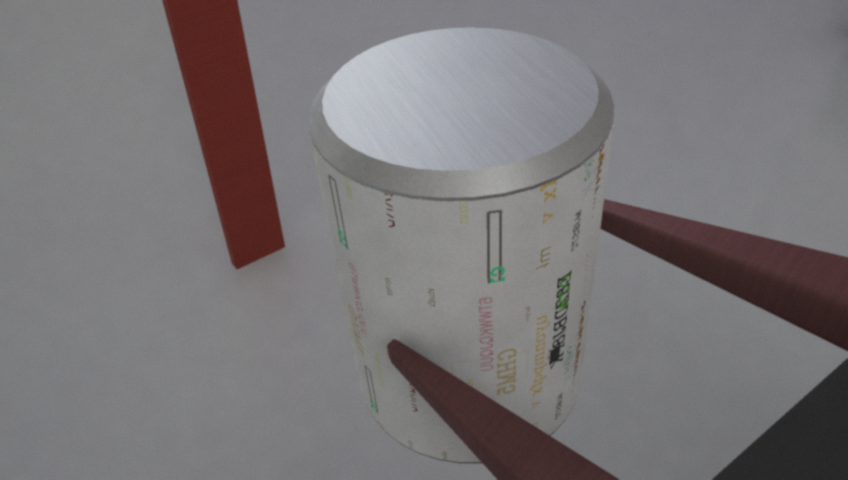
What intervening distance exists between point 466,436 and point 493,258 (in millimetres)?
41

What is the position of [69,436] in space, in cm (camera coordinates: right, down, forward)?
(-81.0, 44.9, 165.3)

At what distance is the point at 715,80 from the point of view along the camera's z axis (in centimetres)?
283.2

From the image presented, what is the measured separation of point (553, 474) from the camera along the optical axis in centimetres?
15.0

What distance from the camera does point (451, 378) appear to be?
0.567 ft

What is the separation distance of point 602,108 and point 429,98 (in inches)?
1.59

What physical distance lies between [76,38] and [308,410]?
2384 millimetres

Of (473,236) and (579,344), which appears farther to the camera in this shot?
(579,344)

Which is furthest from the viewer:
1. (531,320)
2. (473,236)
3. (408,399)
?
(408,399)

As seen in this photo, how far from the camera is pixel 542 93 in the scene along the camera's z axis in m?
0.170

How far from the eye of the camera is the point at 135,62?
3043mm

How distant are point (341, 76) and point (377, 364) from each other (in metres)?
0.079

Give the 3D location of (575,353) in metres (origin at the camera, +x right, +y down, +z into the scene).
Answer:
(0.043, 0.032, 0.207)

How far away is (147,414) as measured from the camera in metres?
1.695

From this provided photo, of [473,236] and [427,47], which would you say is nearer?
[473,236]

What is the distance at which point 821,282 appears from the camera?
183 mm

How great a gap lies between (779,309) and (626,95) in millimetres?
2715

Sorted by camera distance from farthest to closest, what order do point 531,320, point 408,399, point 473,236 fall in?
point 408,399
point 531,320
point 473,236

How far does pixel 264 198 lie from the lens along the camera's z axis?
198.5 centimetres

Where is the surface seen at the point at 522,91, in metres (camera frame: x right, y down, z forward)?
(0.023, -0.035, 0.172)

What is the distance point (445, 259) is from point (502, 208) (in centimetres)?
1.8

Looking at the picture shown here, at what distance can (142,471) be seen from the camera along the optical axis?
1581 mm
